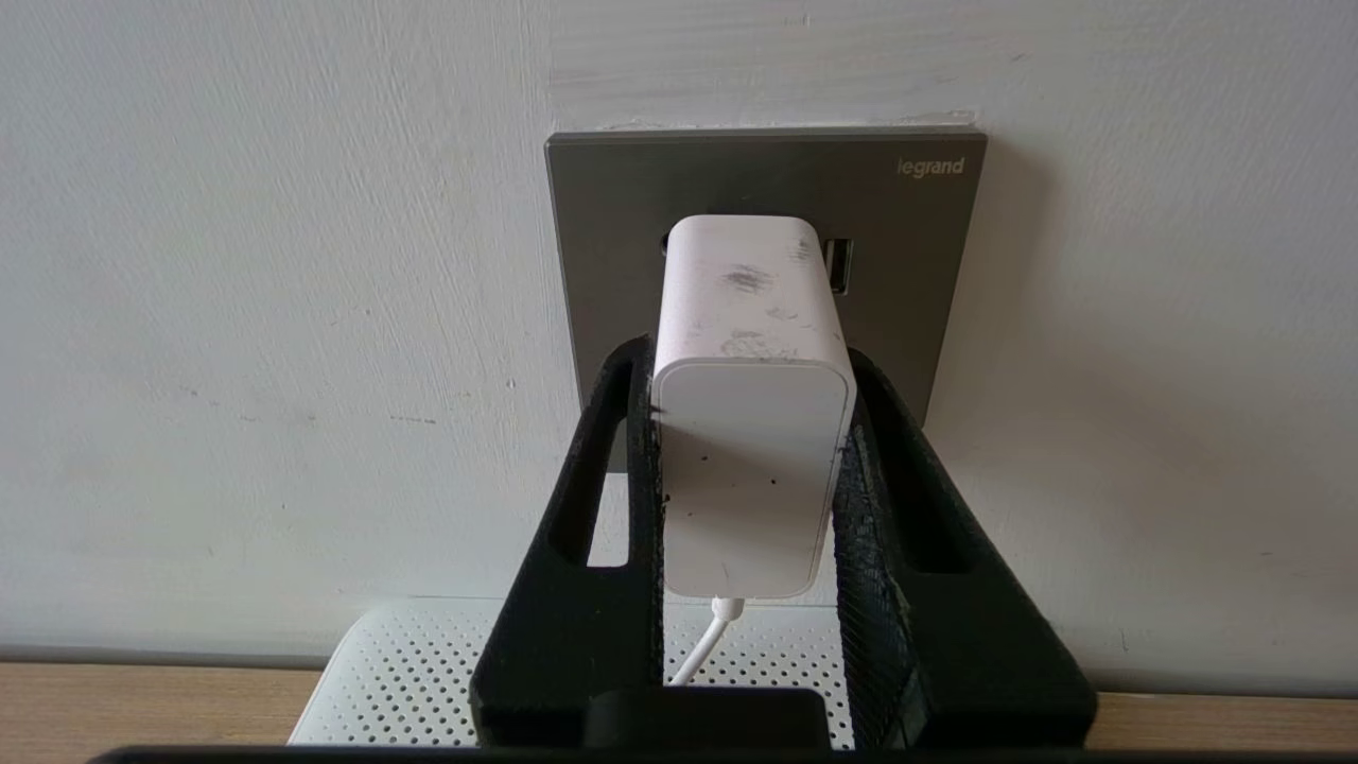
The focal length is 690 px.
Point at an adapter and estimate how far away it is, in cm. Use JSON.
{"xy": [749, 404], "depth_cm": 10.3}
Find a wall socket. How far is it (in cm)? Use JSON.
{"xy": [638, 212], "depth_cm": 13.5}
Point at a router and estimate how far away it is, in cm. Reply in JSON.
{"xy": [402, 679], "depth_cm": 20.4}
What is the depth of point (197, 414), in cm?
18.6
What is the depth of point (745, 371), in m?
0.100
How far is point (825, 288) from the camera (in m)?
0.116
